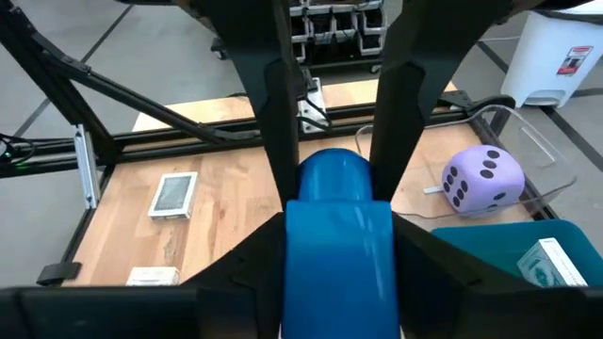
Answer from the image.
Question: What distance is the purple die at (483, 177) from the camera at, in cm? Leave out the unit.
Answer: 41.1

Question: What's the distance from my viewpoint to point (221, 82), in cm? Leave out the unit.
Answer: 234.1

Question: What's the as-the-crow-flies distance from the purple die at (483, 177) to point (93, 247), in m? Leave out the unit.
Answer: 0.605

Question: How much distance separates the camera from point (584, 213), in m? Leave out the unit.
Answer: 1.357

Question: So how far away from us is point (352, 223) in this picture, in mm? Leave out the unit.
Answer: 88

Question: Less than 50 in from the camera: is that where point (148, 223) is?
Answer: yes

